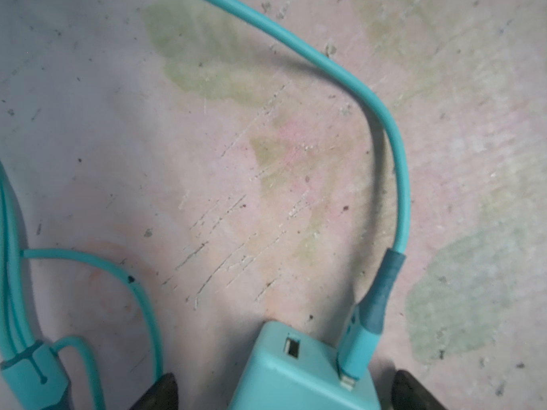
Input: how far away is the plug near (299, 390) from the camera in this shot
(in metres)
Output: Roughly 0.074 metres
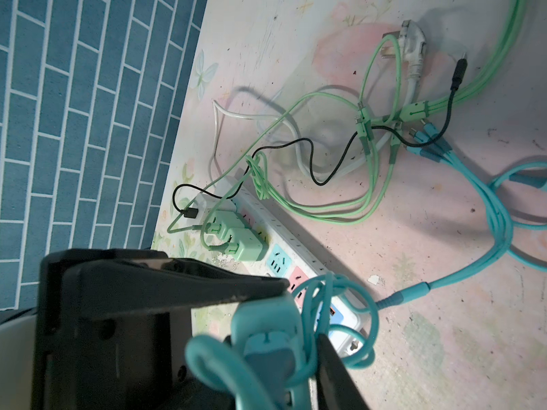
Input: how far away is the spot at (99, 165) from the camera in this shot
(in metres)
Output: Roughly 0.570 metres
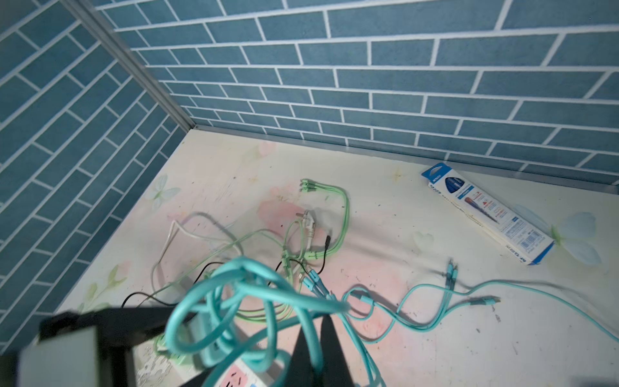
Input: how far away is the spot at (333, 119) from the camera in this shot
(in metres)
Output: Roughly 0.487 metres
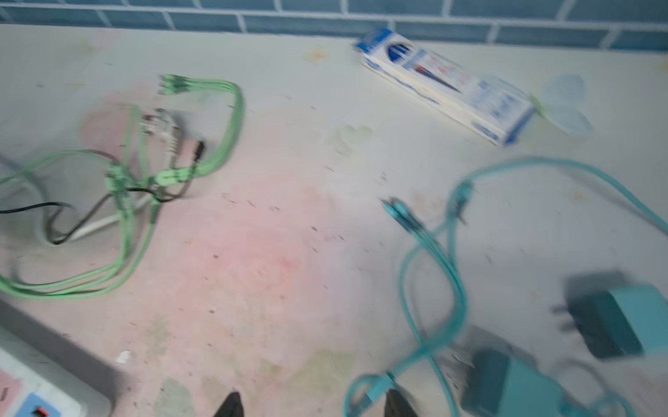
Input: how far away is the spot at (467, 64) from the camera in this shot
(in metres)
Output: Roughly 0.369 metres
